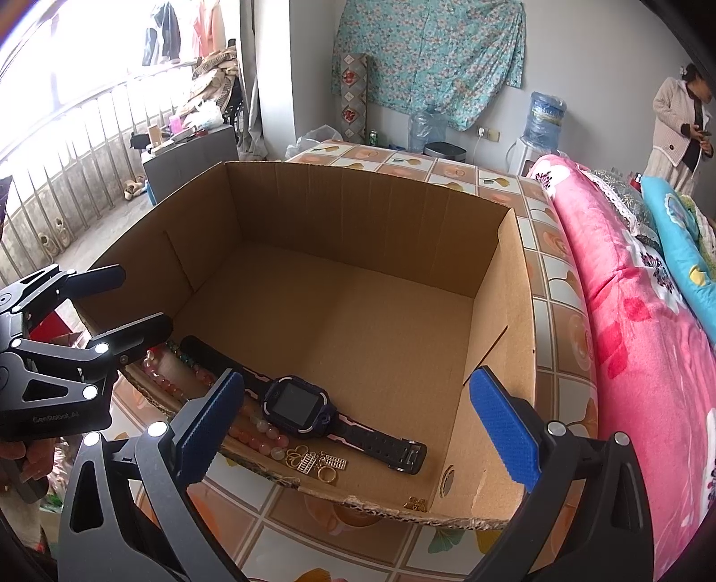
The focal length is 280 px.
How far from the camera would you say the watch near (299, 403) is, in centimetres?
about 19.9 centimetres

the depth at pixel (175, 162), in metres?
about 1.153 metres

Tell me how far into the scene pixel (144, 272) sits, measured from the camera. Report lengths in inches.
about 8.5 inches

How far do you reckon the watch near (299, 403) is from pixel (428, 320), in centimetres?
about 14.8 centimetres

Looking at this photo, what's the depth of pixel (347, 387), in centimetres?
about 22.5 centimetres

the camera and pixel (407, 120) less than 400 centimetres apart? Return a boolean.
true

